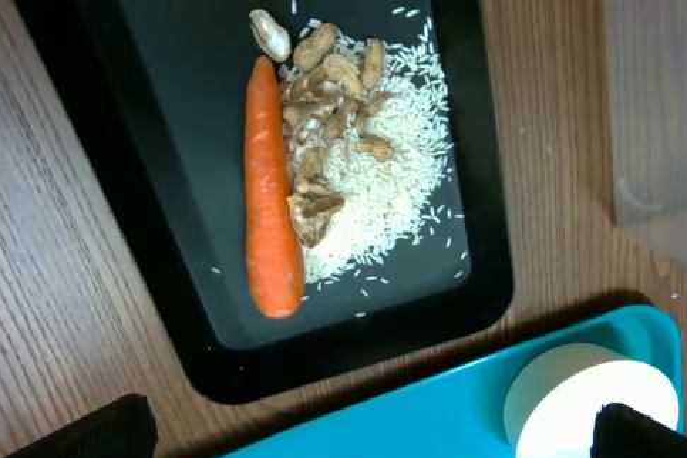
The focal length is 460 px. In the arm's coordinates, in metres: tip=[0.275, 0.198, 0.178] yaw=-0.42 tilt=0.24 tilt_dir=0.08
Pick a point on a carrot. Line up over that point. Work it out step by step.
Carrot: pixel (272, 192)
Spot straight below the gripper: (308, 221)
Error right in the image: about -0.018 m
Error up in the image: about 0.015 m
Image right, in the arm's axes = (cos(yaw), sin(yaw)) = (cos(-0.42), sin(-0.42)) = (0.913, -0.408)
Image up, in the arm's axes = (-sin(yaw), cos(yaw)) = (0.408, 0.913)
Move = error right * image right + error up * image up = -0.018 * (0.913, -0.408) + 0.015 * (0.408, 0.913) = (-0.010, 0.021) m
Target = tip + move = (0.275, 0.198) + (-0.010, 0.021) = (0.265, 0.219) m
Distance to move = sqrt((-0.010)^2 + 0.021^2) = 0.023 m
Lined up before the move (within 0.02 m)? 0.023 >= 0.02, so no
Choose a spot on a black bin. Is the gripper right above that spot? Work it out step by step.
Black bin: pixel (189, 285)
Spot straight below the gripper: (308, 221)
Error right in the image: about -0.068 m
Error up in the image: about -0.041 m
Image right, in the arm's axes = (cos(yaw), sin(yaw)) = (cos(-0.42), sin(-0.42)) = (0.913, -0.408)
Image up, in the arm's axes = (-sin(yaw), cos(yaw)) = (0.408, 0.913)
Move = error right * image right + error up * image up = -0.068 * (0.913, -0.408) + (-0.041) * (0.408, 0.913) = (-0.079, -0.010) m
Target = tip + move = (0.275, 0.198) + (-0.079, -0.010) = (0.196, 0.188) m
Distance to move = sqrt((-0.079)^2 + (-0.010)^2) = 0.080 m
Lined up (within 0.02 m)? 0.080 >= 0.02, so no
